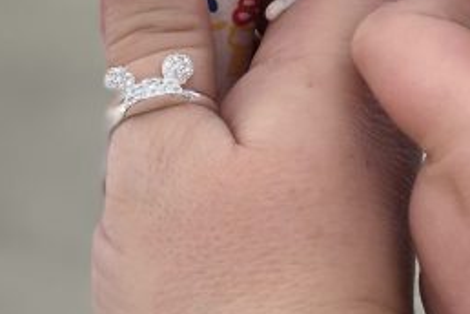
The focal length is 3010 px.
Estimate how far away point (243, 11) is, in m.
0.70
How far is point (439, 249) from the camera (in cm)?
62.1
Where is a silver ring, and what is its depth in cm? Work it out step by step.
Pixel: (152, 84)
Endpoints: (108, 88), (194, 73)
Apparent span = √((194 - 108)² + (88 - 73)²) = 87 px
Actual span ≈ 1.9 cm
Distance from the camera = focal length · actual span / apparent span = 3010 · 1.9 / 87 = 65.7 cm
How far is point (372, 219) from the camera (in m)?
0.64
